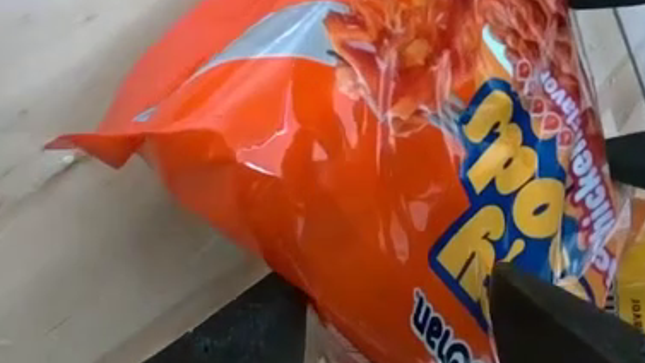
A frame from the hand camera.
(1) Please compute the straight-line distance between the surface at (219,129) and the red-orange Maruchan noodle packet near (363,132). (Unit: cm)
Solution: 2.2 centimeters
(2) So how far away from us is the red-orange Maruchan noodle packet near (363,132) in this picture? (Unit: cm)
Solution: 8.6 centimeters
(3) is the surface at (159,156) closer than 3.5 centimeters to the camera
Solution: no
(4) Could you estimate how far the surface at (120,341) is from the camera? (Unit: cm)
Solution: 11.2 centimeters
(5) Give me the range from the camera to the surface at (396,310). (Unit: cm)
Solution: 9.5 centimeters
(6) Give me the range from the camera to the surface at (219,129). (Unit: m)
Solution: 0.077 meters
